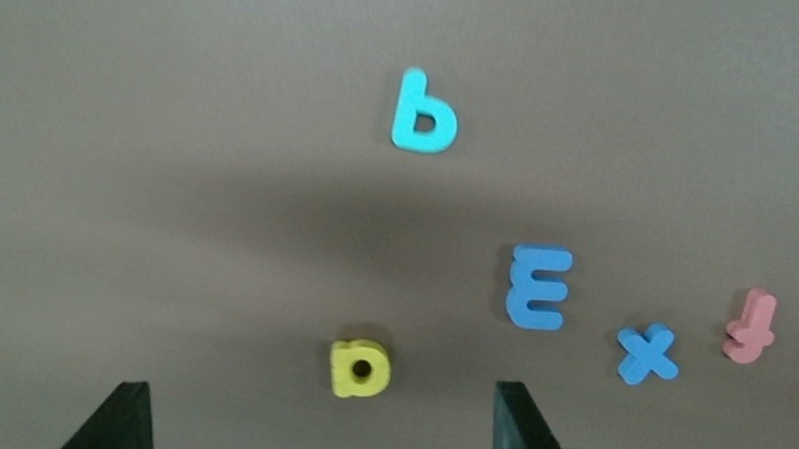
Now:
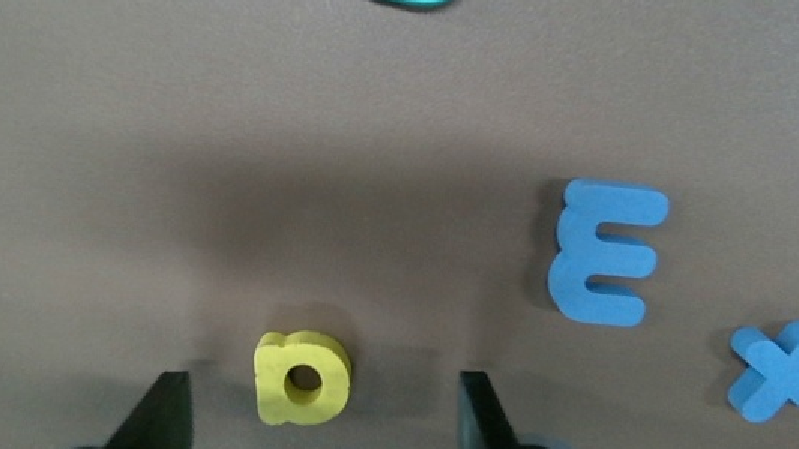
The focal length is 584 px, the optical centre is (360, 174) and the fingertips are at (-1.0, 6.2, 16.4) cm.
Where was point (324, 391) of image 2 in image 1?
[374, 375]
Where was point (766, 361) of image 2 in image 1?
[636, 347]
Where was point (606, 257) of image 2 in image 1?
[538, 289]
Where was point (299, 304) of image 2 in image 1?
[356, 323]
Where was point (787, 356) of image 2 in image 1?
[648, 344]
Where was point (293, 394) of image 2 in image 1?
[355, 377]
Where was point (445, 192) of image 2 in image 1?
[442, 253]
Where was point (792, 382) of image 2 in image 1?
[652, 359]
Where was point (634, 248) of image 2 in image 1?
[555, 284]
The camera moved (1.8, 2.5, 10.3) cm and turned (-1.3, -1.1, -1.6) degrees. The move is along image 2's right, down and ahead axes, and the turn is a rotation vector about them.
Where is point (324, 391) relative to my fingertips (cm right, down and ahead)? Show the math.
In image 1: (374, 375)
Lens distortion: small
Without the rotation = (374, 375) rotated by (1.3, 1.1, 1.6) degrees = (380, 361)
Shift in x = 380 - 324 = 56 px
Pixels from centre = 380 - 360 = 20 px
Depth = (focal length * move right - pixels from centre * move ahead) / shift = (584 * 1.8 - 20 * 10.3) / 56 = (1051.2 - 206) / 56 = 845.2 / 56 = 15.1 cm
Right of the camera = (x - centre x) * depth / focal length = (324 - 360) * 15.1 / 584 = -0.9 cm
Down from the camera = (y - centre y) * depth / focal length = (391 - 174) * 15.1 / 584 = 5.6 cm
Offset = (right, down, depth) - fingertips = (-0.9, 5.6, 15.1) - (-1.0, 6.2, 16.4) = (0.1, -0.6, -1.3) cm
Between the fingers? yes
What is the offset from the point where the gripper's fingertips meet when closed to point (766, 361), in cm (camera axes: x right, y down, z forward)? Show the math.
In image 1: (636, 347)
Lens distortion: small
Without the rotation = (636, 347) rotated by (1.3, 1.1, 1.6) degrees = (643, 342)
Shift in x = 643 - 766 = -123 px
Pixels from centre = 643 - 360 = 283 px
Depth = (focal length * move right - pixels from centre * move ahead) / shift = (584 * 1.8 - 283 * 10.3) / (-123) = (1051.2 - 2914.9) / (-123) = -1863.7 / (-123) = 15.2 cm
Right of the camera = (x - centre x) * depth / focal length = (766 - 360) * 15.2 / 584 = 10.6 cm
Down from the camera = (y - centre y) * depth / focal length = (361 - 174) * 15.2 / 584 = 4.9 cm
Offset = (right, down, depth) - fingertips = (10.6, 4.9, 15.2) - (-1.0, 6.2, 16.4) = (11.6, -1.3, -1.2) cm
Between the fingers? no
